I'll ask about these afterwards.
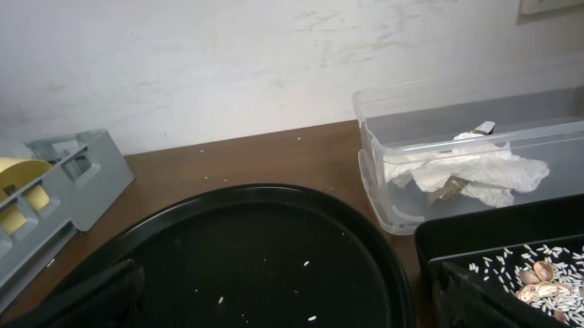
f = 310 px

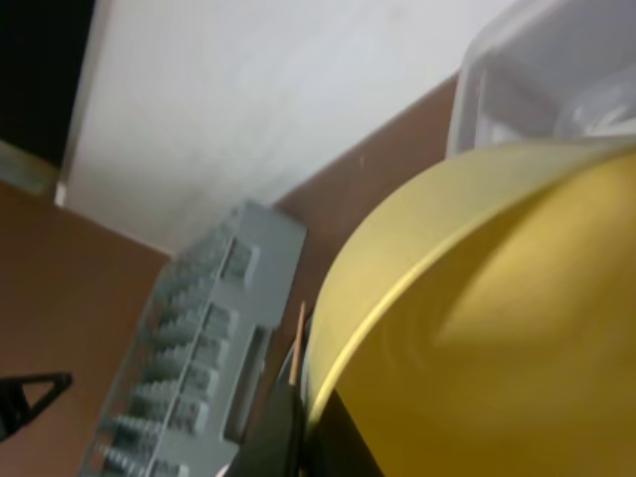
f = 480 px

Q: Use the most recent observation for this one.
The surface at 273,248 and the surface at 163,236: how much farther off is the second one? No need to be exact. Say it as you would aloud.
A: four hundred ninety-four millimetres
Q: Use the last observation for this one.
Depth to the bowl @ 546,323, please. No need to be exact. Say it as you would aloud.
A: one hundred forty-two millimetres
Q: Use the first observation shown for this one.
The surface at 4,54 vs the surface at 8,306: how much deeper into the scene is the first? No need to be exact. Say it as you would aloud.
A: two hundred forty millimetres
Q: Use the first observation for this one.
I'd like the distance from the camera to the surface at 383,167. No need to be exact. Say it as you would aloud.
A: two hundred eighty-six millimetres
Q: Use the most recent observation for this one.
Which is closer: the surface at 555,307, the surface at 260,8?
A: the surface at 555,307
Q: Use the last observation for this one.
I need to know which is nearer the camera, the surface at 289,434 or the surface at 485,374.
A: the surface at 289,434
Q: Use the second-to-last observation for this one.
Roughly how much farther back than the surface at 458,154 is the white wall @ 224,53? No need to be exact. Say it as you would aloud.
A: two hundred ninety millimetres
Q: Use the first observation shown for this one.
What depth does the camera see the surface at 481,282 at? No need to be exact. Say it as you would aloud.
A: seventy-eight millimetres
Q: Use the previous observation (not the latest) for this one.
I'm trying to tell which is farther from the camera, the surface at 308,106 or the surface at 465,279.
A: the surface at 308,106
